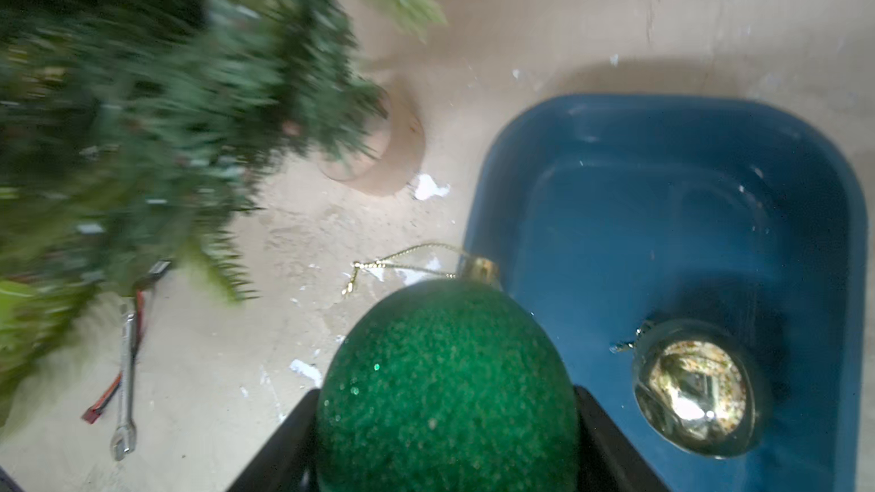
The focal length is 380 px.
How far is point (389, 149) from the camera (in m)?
0.286
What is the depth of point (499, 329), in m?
0.076
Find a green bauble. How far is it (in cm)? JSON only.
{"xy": [447, 416], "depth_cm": 6.6}
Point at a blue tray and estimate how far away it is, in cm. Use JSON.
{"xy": [652, 205], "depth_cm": 23.9}
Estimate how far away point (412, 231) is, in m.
0.311
